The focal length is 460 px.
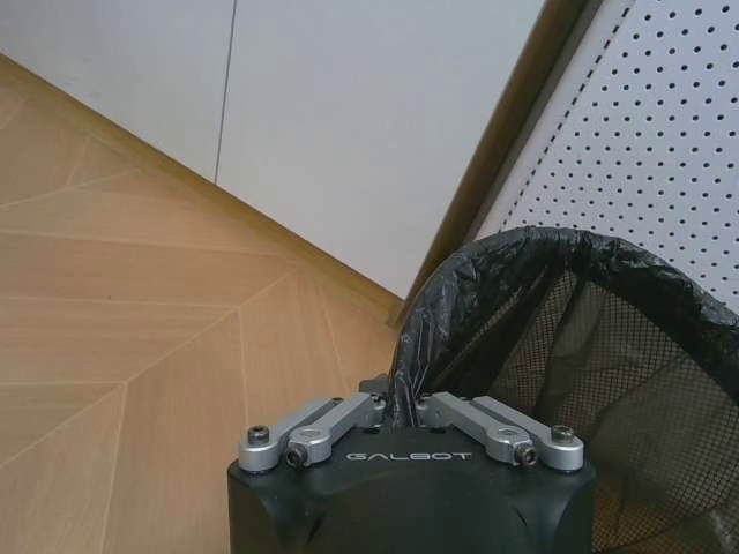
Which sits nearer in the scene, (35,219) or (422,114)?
(422,114)

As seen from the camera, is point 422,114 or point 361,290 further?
point 361,290

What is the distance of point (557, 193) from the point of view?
0.504 m

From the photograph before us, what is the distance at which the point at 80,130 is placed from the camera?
89.4 cm

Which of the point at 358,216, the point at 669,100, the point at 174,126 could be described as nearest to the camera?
the point at 669,100

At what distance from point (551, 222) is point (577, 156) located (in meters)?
0.077

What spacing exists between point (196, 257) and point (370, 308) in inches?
11.74

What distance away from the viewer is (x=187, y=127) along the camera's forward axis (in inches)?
28.71

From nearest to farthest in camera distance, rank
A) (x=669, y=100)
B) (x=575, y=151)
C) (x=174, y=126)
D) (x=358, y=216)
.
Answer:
1. (x=669, y=100)
2. (x=575, y=151)
3. (x=358, y=216)
4. (x=174, y=126)

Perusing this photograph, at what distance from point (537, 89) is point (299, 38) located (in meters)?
0.301

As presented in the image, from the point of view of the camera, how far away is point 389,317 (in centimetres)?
76.2

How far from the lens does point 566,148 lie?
0.481 metres

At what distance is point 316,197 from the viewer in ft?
2.254

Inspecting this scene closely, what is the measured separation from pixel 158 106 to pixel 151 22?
12.5cm

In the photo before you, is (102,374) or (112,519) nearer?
(112,519)

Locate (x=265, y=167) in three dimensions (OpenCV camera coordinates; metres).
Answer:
(-0.166, -0.180, 0.705)

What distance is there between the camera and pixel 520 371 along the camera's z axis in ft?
0.898

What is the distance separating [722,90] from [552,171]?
0.513 feet

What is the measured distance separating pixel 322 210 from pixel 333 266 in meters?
0.127

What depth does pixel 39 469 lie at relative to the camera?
1.463 feet

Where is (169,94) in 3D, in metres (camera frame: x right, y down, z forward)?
(-0.320, -0.301, 0.713)

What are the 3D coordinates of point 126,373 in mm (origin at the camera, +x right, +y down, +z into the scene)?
(-300, 109, 553)

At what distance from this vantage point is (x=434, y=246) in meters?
0.640
